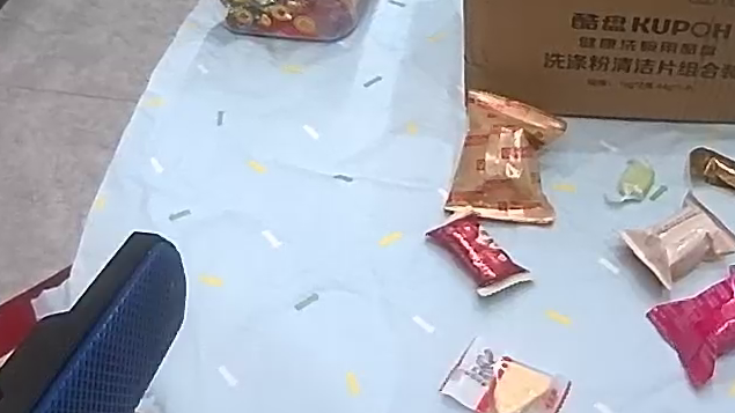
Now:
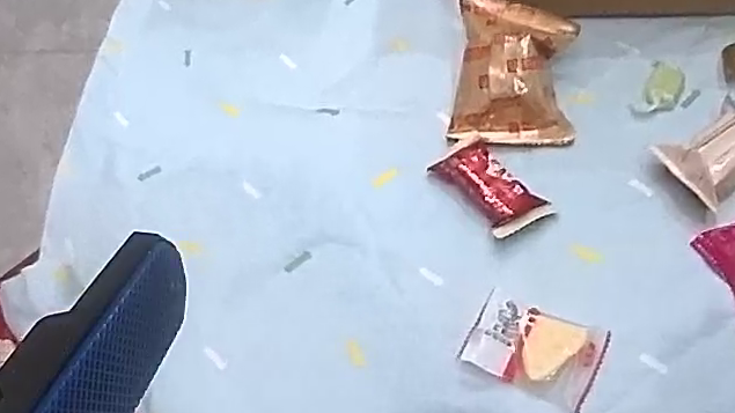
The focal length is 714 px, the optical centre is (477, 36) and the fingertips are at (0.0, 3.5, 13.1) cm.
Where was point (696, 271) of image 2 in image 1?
[649, 338]
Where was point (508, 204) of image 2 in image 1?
[493, 269]
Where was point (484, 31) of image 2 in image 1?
[484, 122]
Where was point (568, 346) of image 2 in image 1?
[533, 390]
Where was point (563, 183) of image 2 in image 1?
[541, 256]
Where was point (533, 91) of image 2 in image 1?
[522, 177]
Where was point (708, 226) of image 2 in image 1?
[663, 300]
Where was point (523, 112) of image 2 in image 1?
[512, 194]
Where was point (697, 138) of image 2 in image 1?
[659, 226]
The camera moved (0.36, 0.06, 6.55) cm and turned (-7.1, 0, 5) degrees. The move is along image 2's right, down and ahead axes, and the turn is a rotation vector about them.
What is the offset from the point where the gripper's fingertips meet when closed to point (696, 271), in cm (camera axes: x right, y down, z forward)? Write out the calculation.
Same point in image 1: (649, 338)
Lens distortion: too large to triangulate
Depth ≈ 32.1 cm
Right of the camera ≈ 10.6 cm
Down from the camera ≈ 11.4 cm
Offset = (right, down, depth) − fingertips = (10.6, 11.4, 32.1) − (0.0, 3.5, 13.1) = (10.6, 7.9, 19.0) cm
Would the fingertips close on that exact spot? no
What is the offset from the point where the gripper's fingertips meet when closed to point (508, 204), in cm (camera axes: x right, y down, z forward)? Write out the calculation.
Same point in image 1: (493, 269)
Lens distortion: too large to triangulate
Depth ≈ 34.1 cm
Right of the camera ≈ 1.5 cm
Down from the camera ≈ 8.2 cm
Offset = (right, down, depth) − fingertips = (1.5, 8.2, 34.1) − (0.0, 3.5, 13.1) = (1.5, 4.7, 21.0) cm
Would the fingertips close on that exact spot? no
